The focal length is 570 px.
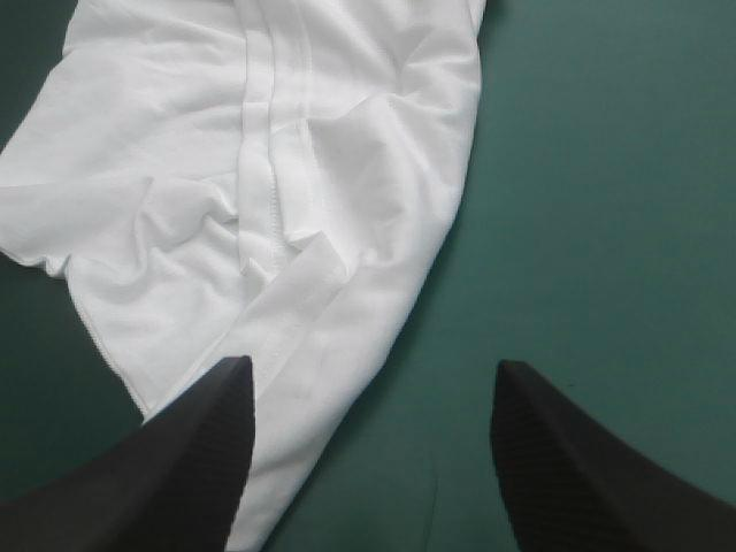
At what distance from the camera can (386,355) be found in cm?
22.5

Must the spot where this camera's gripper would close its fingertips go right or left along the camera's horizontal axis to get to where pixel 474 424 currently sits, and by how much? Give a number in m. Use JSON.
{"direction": "right", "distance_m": 0.038}

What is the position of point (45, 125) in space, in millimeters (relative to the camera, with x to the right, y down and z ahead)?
(-177, -68, 316)

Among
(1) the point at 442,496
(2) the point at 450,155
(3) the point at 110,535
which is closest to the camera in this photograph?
(3) the point at 110,535

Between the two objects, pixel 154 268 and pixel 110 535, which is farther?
pixel 154 268

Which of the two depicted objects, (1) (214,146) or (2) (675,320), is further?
(1) (214,146)

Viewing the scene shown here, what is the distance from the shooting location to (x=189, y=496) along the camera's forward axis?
84 mm

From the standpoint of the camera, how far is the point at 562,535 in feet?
0.276

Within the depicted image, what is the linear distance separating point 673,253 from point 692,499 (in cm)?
18.8

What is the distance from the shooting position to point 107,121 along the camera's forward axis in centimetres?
31.3

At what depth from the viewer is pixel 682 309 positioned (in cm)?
22.3

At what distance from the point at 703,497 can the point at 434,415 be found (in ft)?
0.466

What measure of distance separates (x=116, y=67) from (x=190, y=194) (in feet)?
0.395

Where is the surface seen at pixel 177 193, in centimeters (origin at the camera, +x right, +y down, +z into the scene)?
(-9.1, -2.7, 27.5)

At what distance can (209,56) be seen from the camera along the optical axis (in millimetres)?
335

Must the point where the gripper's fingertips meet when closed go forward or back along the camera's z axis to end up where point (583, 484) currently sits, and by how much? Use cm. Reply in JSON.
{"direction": "back", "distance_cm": 4.6}

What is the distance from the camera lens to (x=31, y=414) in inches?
8.84

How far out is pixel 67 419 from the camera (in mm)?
222

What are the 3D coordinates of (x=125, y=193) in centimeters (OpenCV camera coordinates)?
(-11.7, -2.7, 27.8)

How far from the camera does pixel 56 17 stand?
0.363m

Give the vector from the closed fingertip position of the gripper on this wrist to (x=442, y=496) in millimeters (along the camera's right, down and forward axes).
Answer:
(24, 52, 73)

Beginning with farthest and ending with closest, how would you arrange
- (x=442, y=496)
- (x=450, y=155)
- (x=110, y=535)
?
(x=450, y=155)
(x=442, y=496)
(x=110, y=535)

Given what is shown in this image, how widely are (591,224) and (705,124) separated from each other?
0.082 meters

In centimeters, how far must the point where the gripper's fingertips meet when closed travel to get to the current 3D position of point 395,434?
9.3

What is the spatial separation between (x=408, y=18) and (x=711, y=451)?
23.7 centimetres

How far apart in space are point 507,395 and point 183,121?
251mm

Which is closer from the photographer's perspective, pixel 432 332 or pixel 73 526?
pixel 73 526
